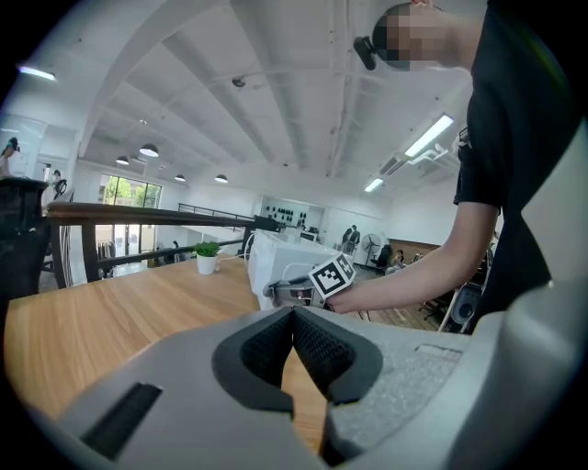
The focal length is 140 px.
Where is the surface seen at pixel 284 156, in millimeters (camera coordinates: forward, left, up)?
(4955, 349, 3097)

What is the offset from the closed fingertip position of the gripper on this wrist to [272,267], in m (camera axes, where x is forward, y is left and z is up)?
(0.269, 0.066, -0.036)

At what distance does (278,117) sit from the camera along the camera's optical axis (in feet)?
9.319

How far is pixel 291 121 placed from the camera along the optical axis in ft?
9.621

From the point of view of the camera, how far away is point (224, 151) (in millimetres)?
4737

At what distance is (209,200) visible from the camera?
6.005 metres

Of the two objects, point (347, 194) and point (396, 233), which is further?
point (347, 194)

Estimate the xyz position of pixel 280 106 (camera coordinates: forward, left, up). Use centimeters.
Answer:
(232.6, 27.0, 276.8)

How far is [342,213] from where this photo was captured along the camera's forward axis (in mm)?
5212

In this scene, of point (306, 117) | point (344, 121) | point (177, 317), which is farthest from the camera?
point (306, 117)

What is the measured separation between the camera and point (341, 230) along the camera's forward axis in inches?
206.64

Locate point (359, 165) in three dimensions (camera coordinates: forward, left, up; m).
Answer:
(3.989, -2.162, 2.296)

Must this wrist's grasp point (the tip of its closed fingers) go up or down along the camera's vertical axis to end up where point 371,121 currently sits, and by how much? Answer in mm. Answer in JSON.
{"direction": "up", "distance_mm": 2400}

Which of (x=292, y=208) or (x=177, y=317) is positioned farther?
(x=292, y=208)

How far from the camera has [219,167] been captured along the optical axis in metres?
5.893

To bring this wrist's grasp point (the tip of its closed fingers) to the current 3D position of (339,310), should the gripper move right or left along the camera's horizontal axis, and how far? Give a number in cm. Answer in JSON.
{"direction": "right", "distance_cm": 9.4}

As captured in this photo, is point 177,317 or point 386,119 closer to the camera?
point 177,317

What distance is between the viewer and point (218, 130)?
3.542 m

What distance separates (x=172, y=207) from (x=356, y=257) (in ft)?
27.380

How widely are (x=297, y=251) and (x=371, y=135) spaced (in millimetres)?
3654

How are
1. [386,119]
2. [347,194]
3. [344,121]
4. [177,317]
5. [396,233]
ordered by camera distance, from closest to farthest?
[177,317], [386,119], [344,121], [396,233], [347,194]

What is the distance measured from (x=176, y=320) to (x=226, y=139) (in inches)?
222.55

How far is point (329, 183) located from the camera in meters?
5.283

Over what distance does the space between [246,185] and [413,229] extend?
256.48 inches

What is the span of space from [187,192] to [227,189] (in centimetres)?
229.0

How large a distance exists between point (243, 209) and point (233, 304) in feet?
19.656

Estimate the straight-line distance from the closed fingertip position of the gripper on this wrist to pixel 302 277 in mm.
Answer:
265
